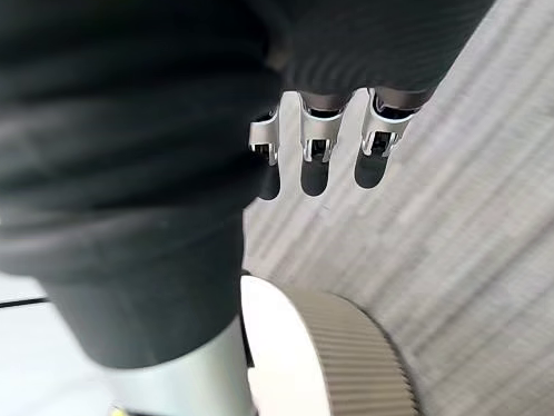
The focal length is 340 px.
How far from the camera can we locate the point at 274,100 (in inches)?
2.72

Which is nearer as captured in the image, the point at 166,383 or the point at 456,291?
the point at 166,383

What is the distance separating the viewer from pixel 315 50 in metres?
0.072

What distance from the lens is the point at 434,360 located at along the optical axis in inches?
23.40

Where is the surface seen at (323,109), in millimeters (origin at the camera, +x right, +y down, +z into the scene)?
(20, -42, 145)

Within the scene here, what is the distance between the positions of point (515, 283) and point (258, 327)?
47.0cm

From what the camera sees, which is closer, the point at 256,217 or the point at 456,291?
the point at 456,291

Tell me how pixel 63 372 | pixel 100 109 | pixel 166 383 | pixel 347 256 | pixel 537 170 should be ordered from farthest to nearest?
pixel 63 372, pixel 347 256, pixel 537 170, pixel 166 383, pixel 100 109

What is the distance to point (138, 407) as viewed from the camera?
73mm

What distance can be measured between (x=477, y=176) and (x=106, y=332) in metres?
0.690

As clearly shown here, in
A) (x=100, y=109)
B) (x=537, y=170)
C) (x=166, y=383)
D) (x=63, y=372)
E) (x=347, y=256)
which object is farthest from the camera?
(x=63, y=372)

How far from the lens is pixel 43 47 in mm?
42

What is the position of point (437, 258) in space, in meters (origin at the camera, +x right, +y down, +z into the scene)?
(0.310, 0.098, 0.639)

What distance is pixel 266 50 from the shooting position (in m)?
0.061

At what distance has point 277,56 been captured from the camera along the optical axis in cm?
6.5

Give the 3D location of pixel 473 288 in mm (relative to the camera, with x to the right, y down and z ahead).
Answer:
(341, 140, 574)

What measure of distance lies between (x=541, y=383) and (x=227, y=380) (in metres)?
0.584

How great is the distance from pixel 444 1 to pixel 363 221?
779 mm

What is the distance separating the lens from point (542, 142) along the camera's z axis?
0.544 m

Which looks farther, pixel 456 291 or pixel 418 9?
pixel 456 291

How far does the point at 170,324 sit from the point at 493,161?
0.683 m

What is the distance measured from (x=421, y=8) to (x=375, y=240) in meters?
0.745

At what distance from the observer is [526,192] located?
54.4 centimetres
